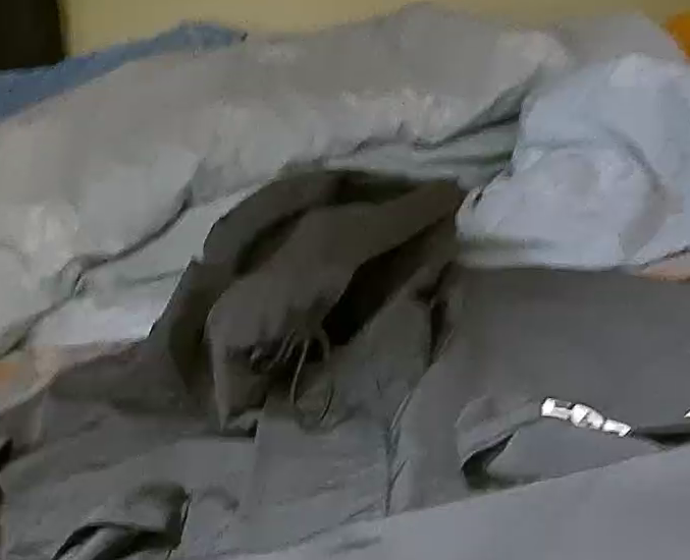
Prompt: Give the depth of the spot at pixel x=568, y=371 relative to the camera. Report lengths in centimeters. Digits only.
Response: 26.5

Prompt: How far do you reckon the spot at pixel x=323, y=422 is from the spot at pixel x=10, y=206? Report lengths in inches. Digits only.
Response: 20.1

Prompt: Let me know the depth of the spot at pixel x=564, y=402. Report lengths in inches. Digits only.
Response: 8.9

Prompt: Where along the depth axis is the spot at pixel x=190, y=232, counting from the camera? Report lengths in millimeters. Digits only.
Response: 619

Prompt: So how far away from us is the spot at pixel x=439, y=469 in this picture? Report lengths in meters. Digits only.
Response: 0.230

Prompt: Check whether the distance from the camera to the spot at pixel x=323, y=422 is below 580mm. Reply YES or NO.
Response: YES.

